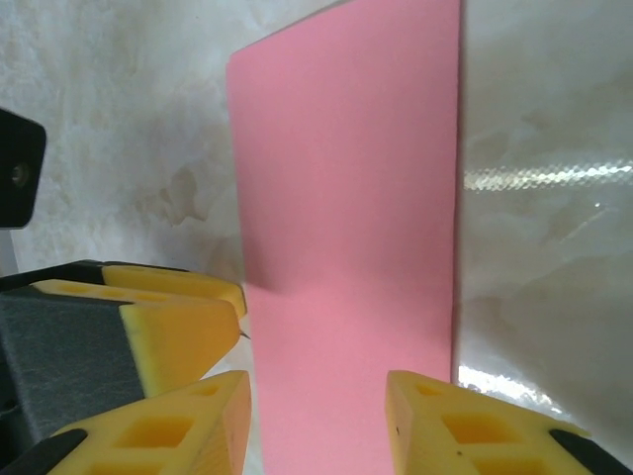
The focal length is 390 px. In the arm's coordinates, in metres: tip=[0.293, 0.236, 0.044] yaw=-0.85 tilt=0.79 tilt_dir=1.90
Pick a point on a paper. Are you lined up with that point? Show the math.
Paper: pixel (346, 198)
Going straight down, the gripper lands at: (400, 340)
Error right in the image ≈ -0.021 m
Error up in the image ≈ 0.043 m
Image right, in the arm's axes = (cos(yaw), sin(yaw)) = (cos(-0.85), sin(-0.85)) = (0.660, -0.751)
Image up, in the arm's axes = (-sin(yaw), cos(yaw)) = (0.751, 0.660)
Move = error right × image right + error up × image up = -0.021 × (0.660, -0.751) + 0.043 × (0.751, 0.660) = (0.018, 0.044) m
Target = tip + move = (0.293, 0.236) + (0.018, 0.044) = (0.311, 0.280) m
Distance to move = √(0.018² + 0.044²) = 0.048 m
Lined up (within 0.02 m)? 0.048 ≥ 0.02, so no
